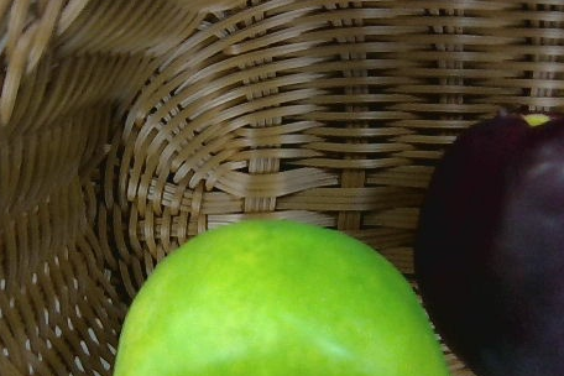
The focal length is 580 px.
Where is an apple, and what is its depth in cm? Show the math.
Location: (281, 365)
Edges: (116, 356), (443, 356)
Apparent size = 443 - 116 = 327 px
Physical size ≈ 7.7 cm
Distance from the camera = focal length × physical size / apparent size = 580 × 7.7 / 327 = 13.7 cm
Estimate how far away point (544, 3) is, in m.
0.192
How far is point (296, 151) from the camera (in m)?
0.202
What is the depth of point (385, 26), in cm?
19.0
